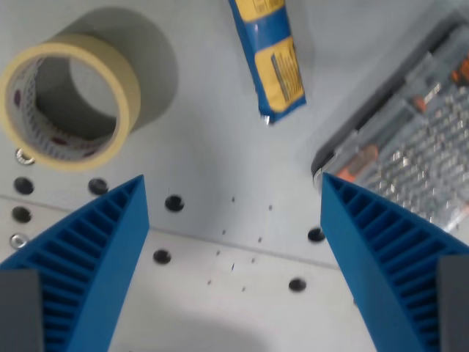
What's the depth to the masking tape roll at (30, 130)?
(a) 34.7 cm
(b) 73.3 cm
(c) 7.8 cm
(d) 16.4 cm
a

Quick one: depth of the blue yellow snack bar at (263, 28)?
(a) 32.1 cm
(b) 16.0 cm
a

